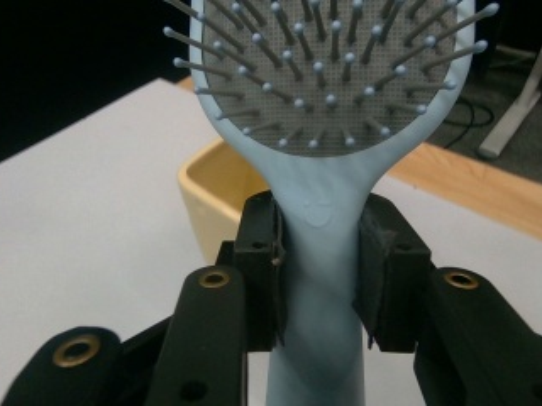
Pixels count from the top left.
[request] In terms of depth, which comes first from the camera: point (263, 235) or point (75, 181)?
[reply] Point (263, 235)
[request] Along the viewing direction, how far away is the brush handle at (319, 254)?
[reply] Roughly 8.1 centimeters
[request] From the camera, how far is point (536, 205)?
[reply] Roughly 35.4 centimeters
